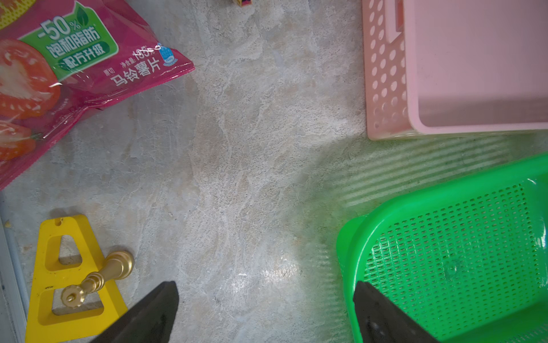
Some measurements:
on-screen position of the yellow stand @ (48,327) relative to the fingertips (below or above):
below
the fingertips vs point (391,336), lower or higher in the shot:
higher
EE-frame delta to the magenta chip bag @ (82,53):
15.3 cm to the left / 10.3 cm up / 12.4 cm forward
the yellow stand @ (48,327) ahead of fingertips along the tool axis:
5.0 cm
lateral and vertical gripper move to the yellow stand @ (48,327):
23.1 cm to the left / 13.5 cm down
